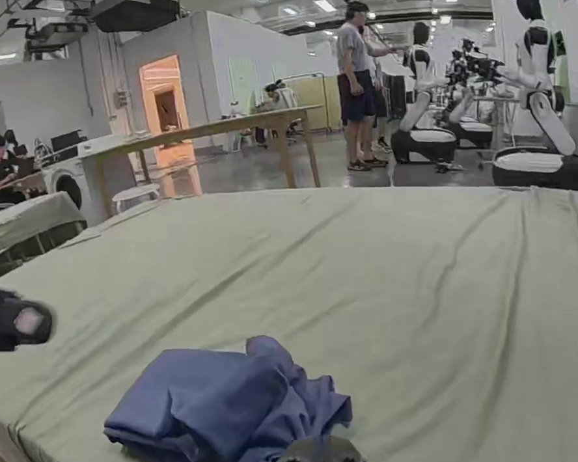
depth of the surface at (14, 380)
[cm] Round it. About 46 cm from the camera.
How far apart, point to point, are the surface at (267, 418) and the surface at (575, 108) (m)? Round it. The distance is about 4.70 m.
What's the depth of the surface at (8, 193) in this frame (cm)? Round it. Close to 336 cm.
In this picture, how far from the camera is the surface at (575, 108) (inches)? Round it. Somewhere near 129 in.
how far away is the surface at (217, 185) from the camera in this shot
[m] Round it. It's roughly 4.87 m from the lens.
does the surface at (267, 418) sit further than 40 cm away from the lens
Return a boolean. False
